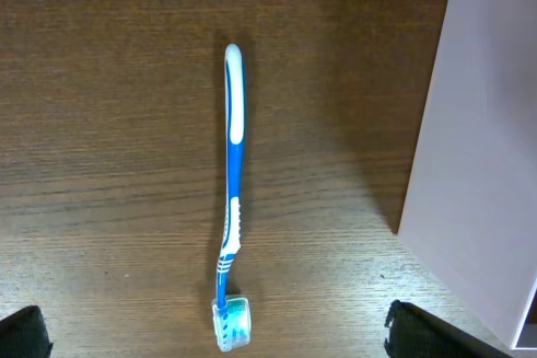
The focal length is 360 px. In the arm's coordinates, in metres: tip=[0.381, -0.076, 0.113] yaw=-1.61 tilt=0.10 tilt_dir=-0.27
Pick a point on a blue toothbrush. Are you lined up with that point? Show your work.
Blue toothbrush: at (232, 305)
Where the gripper would land: (216, 182)
Error right in the image ≈ 0.011 m
Error up in the image ≈ -0.083 m
Image right, in the arm's axes = (cos(yaw), sin(yaw)) = (cos(-1.61), sin(-1.61)) = (-0.039, -0.999)
Image up, in the arm's axes = (-sin(yaw), cos(yaw)) = (0.999, -0.039)
Move = error right · image right + error up · image up = 0.011 · (-0.039, -0.999) + (-0.083) · (0.999, -0.039) = (-0.083, -0.008) m
Goal = tip + move = (0.381, -0.076) + (-0.083, -0.008) = (0.298, -0.084) m
Distance to move = √((-0.083)² + (-0.008)²) = 0.083 m
Lined up (within 0.02 m)? 0.083 ≥ 0.02, so no
